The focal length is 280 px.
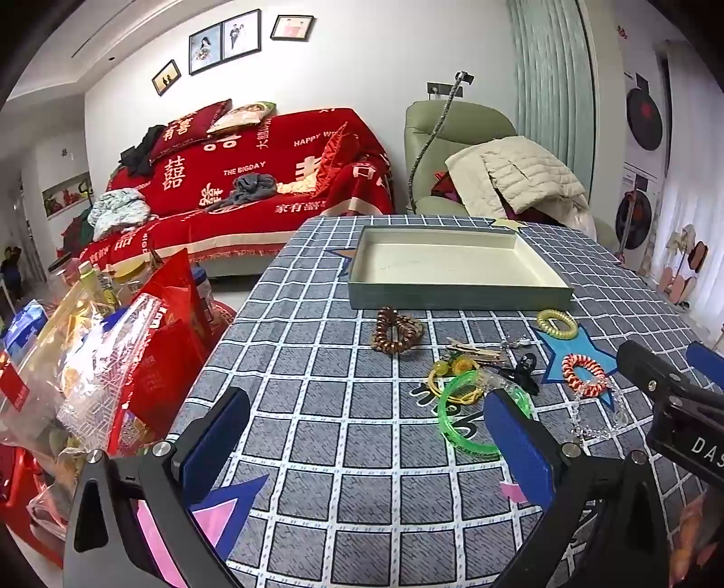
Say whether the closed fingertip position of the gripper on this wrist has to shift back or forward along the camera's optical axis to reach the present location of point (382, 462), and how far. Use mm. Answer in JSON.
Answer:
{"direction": "forward", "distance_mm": 42}

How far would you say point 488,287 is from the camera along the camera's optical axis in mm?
295

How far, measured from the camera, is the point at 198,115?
138.7 centimetres

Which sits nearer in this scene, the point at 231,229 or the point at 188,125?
the point at 231,229

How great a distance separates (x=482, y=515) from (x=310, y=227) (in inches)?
23.18

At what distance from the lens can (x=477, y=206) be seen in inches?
32.91

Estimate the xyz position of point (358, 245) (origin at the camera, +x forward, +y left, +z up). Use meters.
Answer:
(0.408, 0.010, 0.095)

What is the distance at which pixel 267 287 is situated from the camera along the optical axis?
0.379 meters

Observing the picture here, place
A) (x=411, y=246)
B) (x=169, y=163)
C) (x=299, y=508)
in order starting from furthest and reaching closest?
(x=169, y=163), (x=411, y=246), (x=299, y=508)

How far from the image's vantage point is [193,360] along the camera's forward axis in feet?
1.148

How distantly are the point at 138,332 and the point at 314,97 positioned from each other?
197.1 centimetres

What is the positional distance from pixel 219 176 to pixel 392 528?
79.64 inches

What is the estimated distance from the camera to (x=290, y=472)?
0.165m

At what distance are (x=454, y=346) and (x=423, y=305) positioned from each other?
7.2cm

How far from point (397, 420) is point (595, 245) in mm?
691

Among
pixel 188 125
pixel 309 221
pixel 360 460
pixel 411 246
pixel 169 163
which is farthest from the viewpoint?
pixel 169 163

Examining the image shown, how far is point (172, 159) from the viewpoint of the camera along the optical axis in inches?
59.42

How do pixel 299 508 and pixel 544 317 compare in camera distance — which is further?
pixel 544 317

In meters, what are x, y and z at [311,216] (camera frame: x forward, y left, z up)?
(1.154, 0.231, 0.405)

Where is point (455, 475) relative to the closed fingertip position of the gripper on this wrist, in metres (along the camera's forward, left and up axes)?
(0.028, -0.062, -0.078)

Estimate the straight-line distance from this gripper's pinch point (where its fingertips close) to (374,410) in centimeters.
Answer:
9.2

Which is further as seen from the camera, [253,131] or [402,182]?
[402,182]

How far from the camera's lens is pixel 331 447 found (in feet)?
0.603

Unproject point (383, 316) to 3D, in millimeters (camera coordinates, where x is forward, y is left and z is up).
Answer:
(275, -18, -7)

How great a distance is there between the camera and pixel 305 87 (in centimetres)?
148.9

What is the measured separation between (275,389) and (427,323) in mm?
171

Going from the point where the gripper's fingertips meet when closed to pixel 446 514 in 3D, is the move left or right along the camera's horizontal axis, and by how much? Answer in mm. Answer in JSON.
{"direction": "right", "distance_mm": 51}
